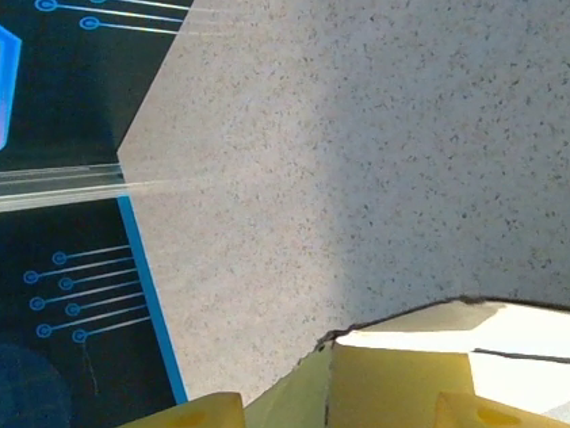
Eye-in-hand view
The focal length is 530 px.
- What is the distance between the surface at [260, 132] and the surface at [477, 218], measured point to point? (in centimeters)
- 22 cm
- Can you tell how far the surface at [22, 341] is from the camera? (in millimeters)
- 689 mm
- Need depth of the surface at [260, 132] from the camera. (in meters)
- 0.45 m
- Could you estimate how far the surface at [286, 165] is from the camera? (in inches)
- 17 in
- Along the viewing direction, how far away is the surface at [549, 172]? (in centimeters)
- 25 cm
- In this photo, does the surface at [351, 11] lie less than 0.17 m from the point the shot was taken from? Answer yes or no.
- no
